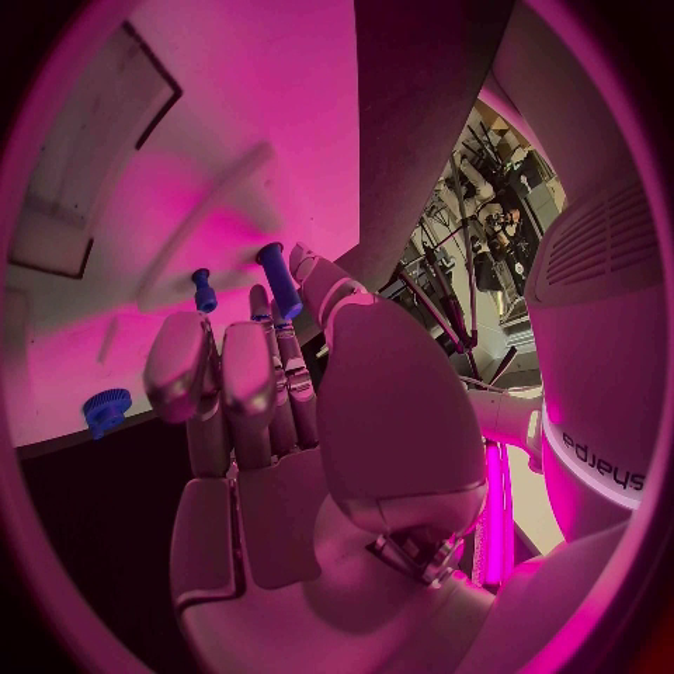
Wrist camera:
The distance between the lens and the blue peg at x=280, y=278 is 11.9 centimeters.
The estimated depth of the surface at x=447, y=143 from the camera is 13.0 centimeters.
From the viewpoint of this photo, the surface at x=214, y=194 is 6.8 centimeters away.
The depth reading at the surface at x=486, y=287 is 219.7 centimeters.
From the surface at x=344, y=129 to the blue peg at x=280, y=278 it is 8.3 centimeters.
